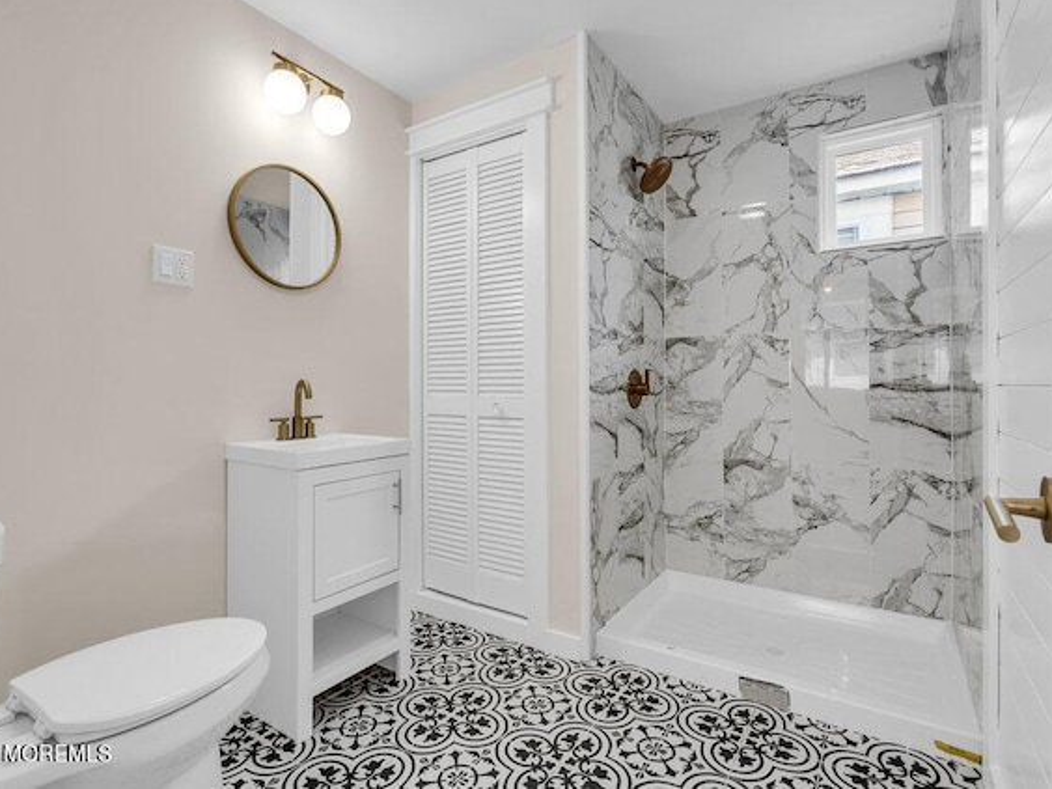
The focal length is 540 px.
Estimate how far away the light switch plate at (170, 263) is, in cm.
173.7
